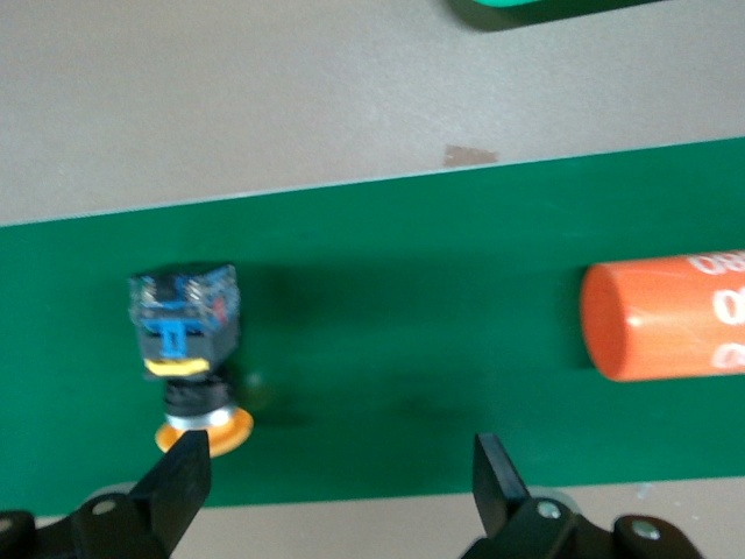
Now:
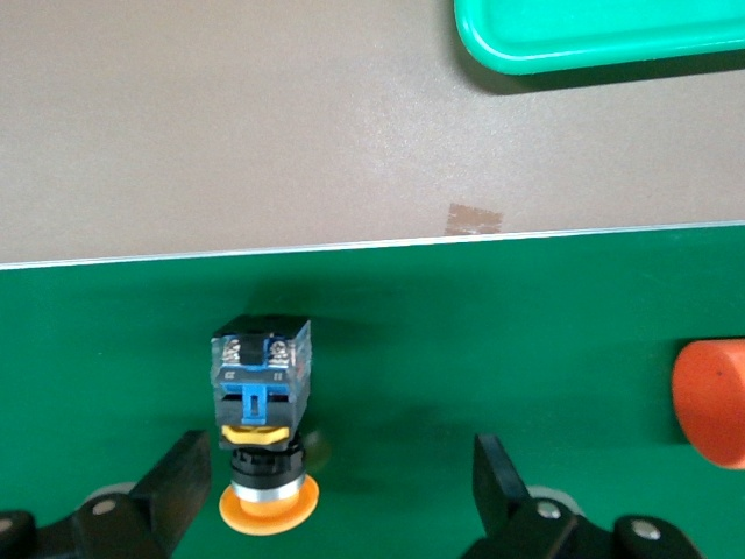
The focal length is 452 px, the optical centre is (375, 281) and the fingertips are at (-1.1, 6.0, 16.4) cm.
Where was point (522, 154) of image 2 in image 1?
[515, 91]
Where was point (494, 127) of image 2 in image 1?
[486, 65]
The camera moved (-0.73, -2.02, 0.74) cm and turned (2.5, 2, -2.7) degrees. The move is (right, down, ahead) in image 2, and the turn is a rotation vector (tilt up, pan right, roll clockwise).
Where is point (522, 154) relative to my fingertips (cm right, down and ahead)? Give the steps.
Match in image 1: (515, 91)
Lens distortion: small
Corrected for the turn = (515, 91) rotated by (-2.5, -2, 2.7) degrees = (504, 122)
Disparity in y = 122 - 154 = -32 px
Pixels from centre = 122 - 281 = -159 px
Depth = (focal length × move down - pixels from centre × move ahead) / disparity = (452 × (-2.02) - (-159) × 0.74) / (-32) = (-913.04 - (-117.66)) / (-32) = -795.38 / (-32) = 24.9 cm
Right of the camera = (x - centre x) × depth / focal length = (522 - 375) × 24.9 / 452 = 8.1 cm
Down from the camera = (y - centre y) × depth / focal length = (154 - 281) × 24.9 / 452 = -7.0 cm
Offset = (right, down, depth) - fingertips = (8.1, -7.0, 24.9) - (-1.1, 6.0, 16.4) = (9.2, -13.0, 8.5) cm
Is that point where the fingertips would close? no
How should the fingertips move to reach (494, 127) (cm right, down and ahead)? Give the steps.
Match in image 1: (486, 65)
Lens distortion: small
Corrected for the turn = (486, 65) rotated by (-2.5, -2, 2.7) degrees = (477, 95)
Disparity in y = 95 - 127 = -32 px
Pixels from centre = 95 - 281 = -186 px
Depth = (focal length × move down - pixels from centre × move ahead) / disparity = (452 × (-2.02) - (-186) × 0.74) / (-32) = (-913.04 - (-137.64)) / (-32) = -775.4 / (-32) = 24.2 cm
Right of the camera = (x - centre x) × depth / focal length = (494 - 375) × 24.2 / 452 = 6.4 cm
Down from the camera = (y - centre y) × depth / focal length = (127 - 281) × 24.2 / 452 = -8.2 cm
Offset = (right, down, depth) - fingertips = (6.4, -8.2, 24.2) - (-1.1, 6.0, 16.4) = (7.5, -14.2, 7.8) cm
Is that point where the fingertips would close? no
